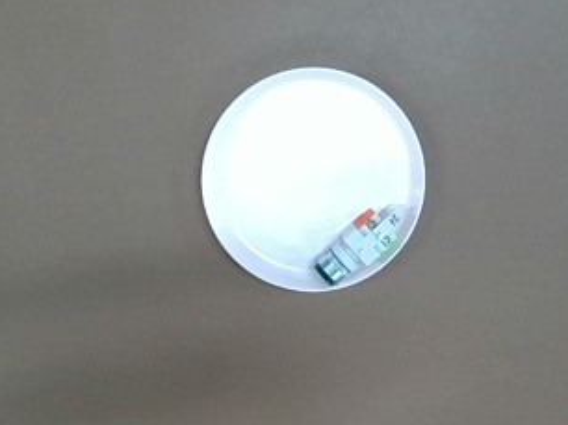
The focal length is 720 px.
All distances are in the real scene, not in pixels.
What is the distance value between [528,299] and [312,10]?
1.010ft

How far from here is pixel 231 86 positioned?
60.3 cm

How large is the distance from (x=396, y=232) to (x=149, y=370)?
0.248 m

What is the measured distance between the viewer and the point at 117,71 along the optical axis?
1.979 feet

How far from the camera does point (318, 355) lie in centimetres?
62.9

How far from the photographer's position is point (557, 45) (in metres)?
0.596

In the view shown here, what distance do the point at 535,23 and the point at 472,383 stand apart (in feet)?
1.025

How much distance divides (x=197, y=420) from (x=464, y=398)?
0.240m

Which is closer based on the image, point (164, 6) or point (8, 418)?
point (164, 6)

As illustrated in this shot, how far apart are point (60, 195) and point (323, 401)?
0.291 metres

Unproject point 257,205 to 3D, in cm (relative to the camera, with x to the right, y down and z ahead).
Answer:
(-2.2, -0.6, 61.0)

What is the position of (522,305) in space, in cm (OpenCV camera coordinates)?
(20.9, 8.2, 62.1)

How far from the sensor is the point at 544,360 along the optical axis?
627mm

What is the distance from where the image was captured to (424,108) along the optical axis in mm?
603

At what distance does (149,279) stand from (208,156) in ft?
0.395

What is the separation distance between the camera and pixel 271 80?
0.590 metres

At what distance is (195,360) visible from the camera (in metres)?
0.631

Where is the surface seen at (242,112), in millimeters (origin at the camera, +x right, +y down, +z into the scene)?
(-34, -82, 596)

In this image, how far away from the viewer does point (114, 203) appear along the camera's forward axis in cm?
61.6
